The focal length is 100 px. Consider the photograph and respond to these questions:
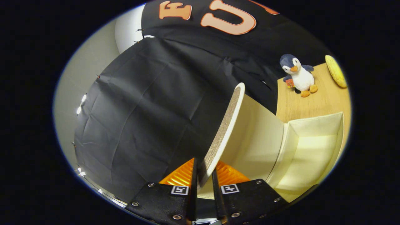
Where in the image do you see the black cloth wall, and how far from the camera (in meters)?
(140, 118), 0.596 meters

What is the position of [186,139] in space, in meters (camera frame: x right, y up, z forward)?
(-0.108, -0.168, 0.632)

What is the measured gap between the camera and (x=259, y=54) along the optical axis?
52.4 cm

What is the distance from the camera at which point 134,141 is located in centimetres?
56.0

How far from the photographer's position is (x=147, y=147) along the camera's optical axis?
57.2 cm

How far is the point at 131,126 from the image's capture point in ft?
1.881

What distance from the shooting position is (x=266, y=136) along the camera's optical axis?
0.571 ft

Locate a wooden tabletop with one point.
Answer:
(318, 103)

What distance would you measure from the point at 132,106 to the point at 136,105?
33 millimetres

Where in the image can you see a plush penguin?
(298, 74)

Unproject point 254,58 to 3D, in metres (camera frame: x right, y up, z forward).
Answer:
(0.397, 0.516, 0.591)

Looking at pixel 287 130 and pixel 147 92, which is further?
pixel 147 92

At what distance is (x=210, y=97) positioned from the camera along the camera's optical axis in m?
0.701

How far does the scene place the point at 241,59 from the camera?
0.660 meters

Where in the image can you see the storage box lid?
(222, 128)

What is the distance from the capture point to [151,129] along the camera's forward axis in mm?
598

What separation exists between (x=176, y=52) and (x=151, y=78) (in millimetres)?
335

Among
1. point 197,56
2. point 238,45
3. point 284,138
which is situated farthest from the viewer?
point 197,56

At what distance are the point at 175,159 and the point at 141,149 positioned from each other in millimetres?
242

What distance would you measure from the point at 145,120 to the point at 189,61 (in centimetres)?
61.1

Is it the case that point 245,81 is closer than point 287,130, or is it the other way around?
point 287,130
